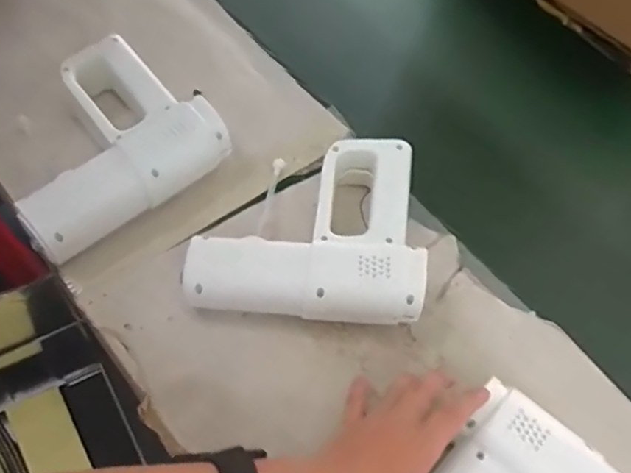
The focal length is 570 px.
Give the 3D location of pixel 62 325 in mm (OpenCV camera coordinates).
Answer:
(-456, 162, 1007)

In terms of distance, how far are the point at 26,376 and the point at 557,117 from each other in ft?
3.562

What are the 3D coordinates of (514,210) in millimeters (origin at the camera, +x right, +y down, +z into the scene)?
(285, -35, 849)

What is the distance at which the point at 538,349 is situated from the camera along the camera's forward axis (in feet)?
1.749

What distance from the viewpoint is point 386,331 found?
1.752 feet

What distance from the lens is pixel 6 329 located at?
3.068 feet

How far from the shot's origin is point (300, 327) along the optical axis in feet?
1.737

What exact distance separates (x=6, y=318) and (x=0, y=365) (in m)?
0.186

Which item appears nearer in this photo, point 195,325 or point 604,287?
point 195,325

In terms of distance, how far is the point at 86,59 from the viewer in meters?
0.636

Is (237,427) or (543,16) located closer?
(237,427)

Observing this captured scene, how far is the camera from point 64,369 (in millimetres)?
1174

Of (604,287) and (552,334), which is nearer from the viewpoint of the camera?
(552,334)

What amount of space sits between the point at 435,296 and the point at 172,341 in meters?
0.254

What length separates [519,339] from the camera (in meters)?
0.539

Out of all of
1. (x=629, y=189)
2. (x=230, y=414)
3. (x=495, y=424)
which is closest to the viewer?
(x=495, y=424)

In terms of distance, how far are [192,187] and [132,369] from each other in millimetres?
202

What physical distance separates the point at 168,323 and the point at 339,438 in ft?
0.660

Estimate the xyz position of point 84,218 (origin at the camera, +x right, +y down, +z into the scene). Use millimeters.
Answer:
(-214, -16, 525)

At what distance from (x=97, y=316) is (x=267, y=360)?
0.163 meters

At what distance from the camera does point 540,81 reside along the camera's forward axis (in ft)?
2.705

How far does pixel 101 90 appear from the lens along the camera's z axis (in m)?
0.662

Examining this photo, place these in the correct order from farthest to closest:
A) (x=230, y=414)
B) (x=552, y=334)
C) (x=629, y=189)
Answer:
(x=629, y=189) > (x=552, y=334) > (x=230, y=414)
